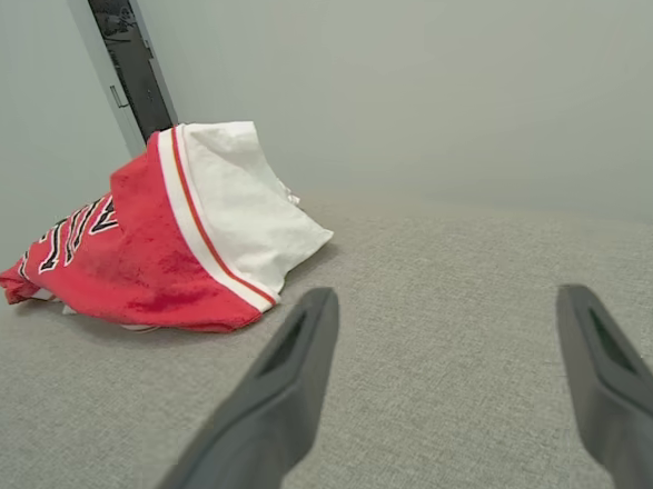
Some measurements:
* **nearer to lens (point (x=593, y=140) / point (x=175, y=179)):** point (x=175, y=179)
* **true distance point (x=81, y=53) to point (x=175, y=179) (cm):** 62
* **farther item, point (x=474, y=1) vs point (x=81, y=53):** point (x=81, y=53)
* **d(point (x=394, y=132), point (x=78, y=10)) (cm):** 50
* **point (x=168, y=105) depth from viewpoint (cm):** 122
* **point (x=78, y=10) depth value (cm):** 89
